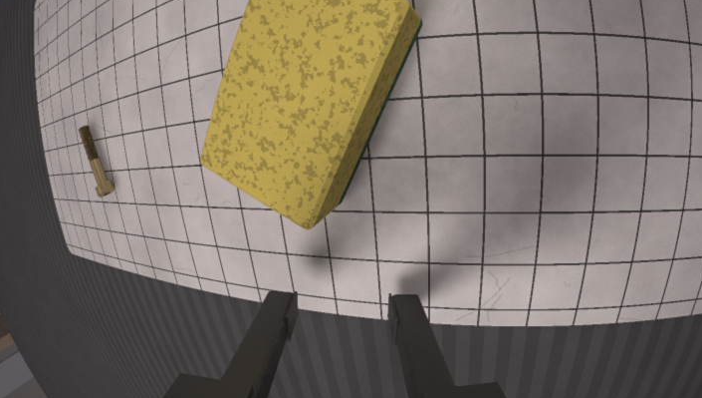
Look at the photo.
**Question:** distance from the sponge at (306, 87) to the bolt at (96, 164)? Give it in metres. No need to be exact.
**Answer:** 0.20m

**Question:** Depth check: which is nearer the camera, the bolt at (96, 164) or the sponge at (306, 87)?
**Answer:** The sponge

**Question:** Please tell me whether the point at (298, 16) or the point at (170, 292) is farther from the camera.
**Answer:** The point at (170, 292)

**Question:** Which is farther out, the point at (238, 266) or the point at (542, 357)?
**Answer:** The point at (238, 266)

